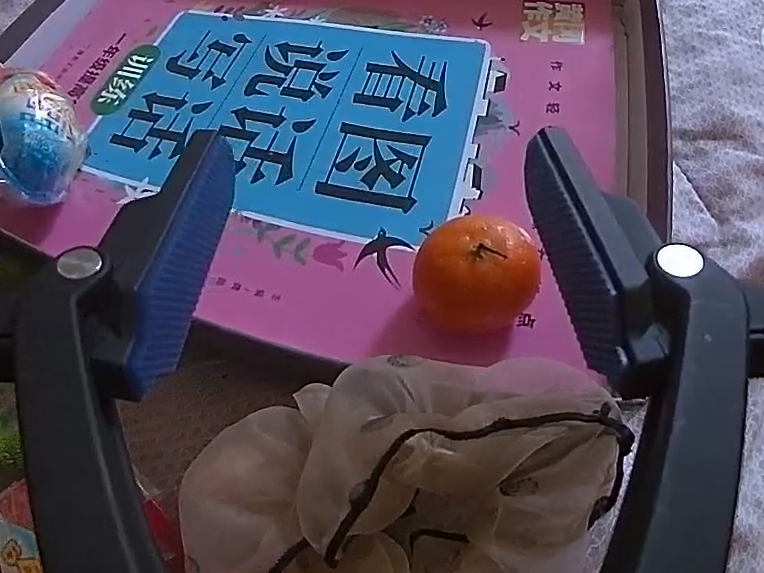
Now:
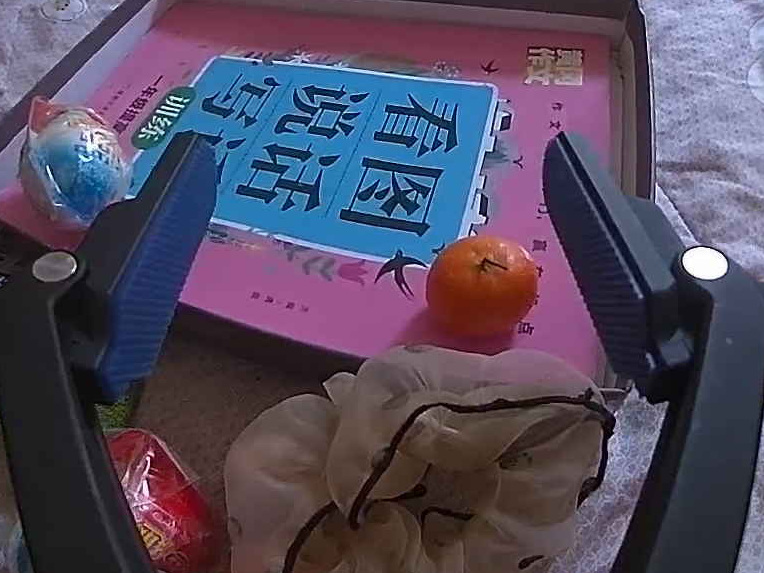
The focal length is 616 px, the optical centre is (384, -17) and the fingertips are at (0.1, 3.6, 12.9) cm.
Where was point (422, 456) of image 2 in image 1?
[410, 482]
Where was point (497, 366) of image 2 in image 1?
[496, 377]
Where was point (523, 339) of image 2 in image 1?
[524, 336]
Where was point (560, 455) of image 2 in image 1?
[570, 477]
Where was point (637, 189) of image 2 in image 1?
[649, 159]
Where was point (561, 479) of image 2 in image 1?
[570, 504]
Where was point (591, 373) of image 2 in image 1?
[600, 381]
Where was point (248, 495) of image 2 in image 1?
[207, 529]
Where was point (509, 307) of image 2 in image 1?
[508, 300]
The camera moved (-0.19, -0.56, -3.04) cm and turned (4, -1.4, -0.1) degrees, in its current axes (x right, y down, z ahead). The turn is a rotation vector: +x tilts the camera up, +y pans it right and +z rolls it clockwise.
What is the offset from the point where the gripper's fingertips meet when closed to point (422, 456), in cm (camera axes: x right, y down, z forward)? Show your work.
Match in image 1: (410, 482)
Lens distortion: too large to triangulate
Depth ≈ 12.5 cm
Right of the camera ≈ 1.0 cm
Down from the camera ≈ 12.3 cm
Offset = (right, down, depth) - fingertips = (1.0, 12.3, 12.5) - (0.1, 3.6, 12.9) = (0.9, 8.7, -0.4) cm
Would the fingertips close on that exact spot? no
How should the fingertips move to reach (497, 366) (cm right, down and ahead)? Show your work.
Match in image 1: (496, 377)
Lens distortion: large, but it mostly cancels out here
With the camera's turn undone = (496, 377) rotated by (-4, 1.4, 0.1) degrees = (517, 443)
Parallax in y = 443 - 366 = 77 px
Pixels from centre = 443 - (-17) = 460 px
Depth = (focal length × move down - pixels from centre × move ahead) / parallax = (616 × (-0.56) - 460 × (-3.04)) / 77 = (-344.96 - (-1398.4)) / 77 = 1053.44 / 77 = 13.7 cm
Right of the camera ≈ 3.0 cm
Down from the camera ≈ 10.0 cm
Offset = (right, down, depth) - fingertips = (3.0, 10.0, 13.7) - (0.1, 3.6, 12.9) = (2.9, 6.4, 0.8) cm
Would the fingertips close on that exact spot? no
